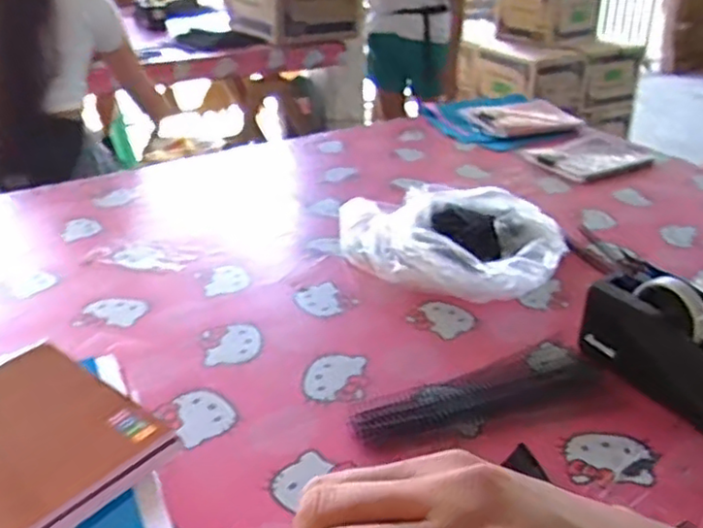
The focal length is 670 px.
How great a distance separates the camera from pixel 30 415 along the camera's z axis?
23.36 inches

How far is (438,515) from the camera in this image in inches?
6.77

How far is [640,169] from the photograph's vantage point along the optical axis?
1.240 metres

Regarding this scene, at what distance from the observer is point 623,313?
69.4 cm

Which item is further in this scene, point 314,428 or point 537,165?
point 537,165

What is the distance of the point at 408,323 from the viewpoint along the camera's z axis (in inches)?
32.90

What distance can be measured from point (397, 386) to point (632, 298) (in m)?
0.269

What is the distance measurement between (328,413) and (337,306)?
0.210 metres

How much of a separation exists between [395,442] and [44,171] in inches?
49.87

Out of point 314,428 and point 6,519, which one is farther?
point 314,428

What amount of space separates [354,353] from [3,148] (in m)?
1.157

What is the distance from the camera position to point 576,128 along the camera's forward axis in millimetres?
1452

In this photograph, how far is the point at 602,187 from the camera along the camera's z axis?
3.945 feet

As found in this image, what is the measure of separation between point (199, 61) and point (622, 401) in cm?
184.8

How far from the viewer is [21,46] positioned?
1.511 metres

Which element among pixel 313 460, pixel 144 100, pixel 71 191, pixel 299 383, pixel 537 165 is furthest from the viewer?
pixel 144 100

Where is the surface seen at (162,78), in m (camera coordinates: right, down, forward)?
(-0.594, -0.585, 2.163)

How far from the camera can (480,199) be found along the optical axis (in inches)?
40.45

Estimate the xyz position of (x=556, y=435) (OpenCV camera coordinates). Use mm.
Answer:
(202, 169, 656)

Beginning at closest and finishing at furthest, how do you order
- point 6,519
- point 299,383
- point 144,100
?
point 6,519
point 299,383
point 144,100

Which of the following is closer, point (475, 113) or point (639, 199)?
point (639, 199)

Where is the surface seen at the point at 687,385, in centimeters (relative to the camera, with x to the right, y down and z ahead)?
(32.9, 11.9, 64.4)

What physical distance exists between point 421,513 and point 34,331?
76.6 centimetres
